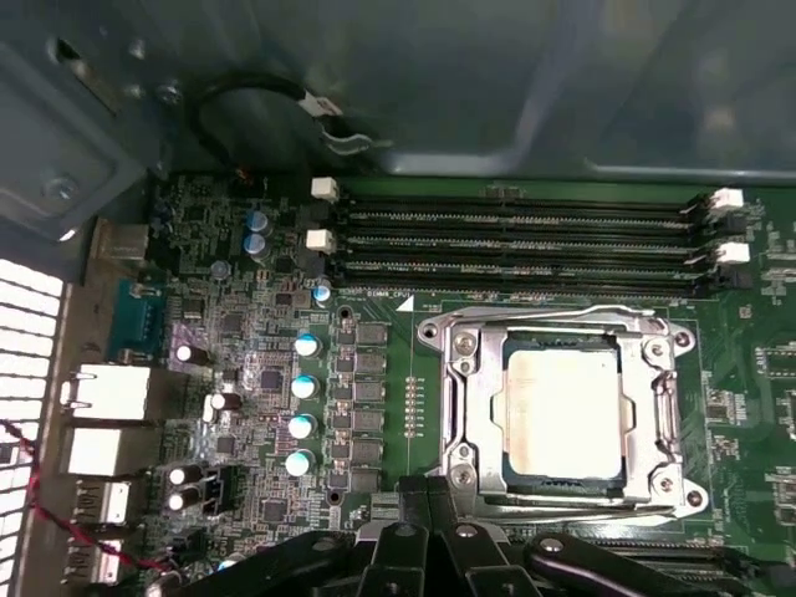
Splitting the photo down the middle, which half would be wrong to throw away if the cpu is needed, left or right?
(A) left
(B) right
Answer:
B
For the shortest reach from an image edge to the cpu, should the arm enter from the left or right edge?
(A) left
(B) right
Answer:
B
Is the strip of image to the left of the green motherboard seen at (250, 374) wider than the strip to its right?
(A) yes
(B) no
Answer:
B
